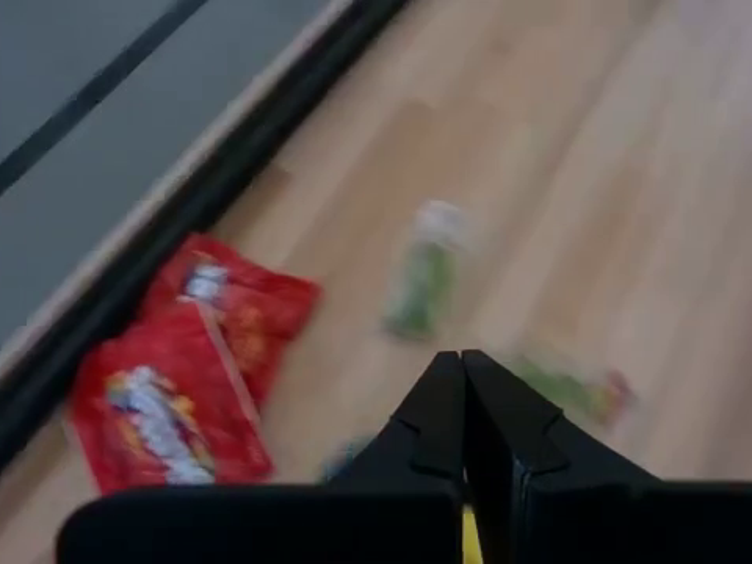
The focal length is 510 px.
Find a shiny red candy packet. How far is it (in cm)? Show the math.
Pixel: (163, 420)
Opposite edges: (84, 453), (242, 381)
Size in pixels = √((242 - 84)² + (453 - 381)²) = 174 px
Physical size ≈ 7.0 cm
Depth = focal length × physical size / size in pixels = 510 × 7.0 / 174 = 20.5 cm
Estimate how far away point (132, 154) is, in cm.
126.7
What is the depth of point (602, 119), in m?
0.285
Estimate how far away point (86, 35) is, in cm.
140.8
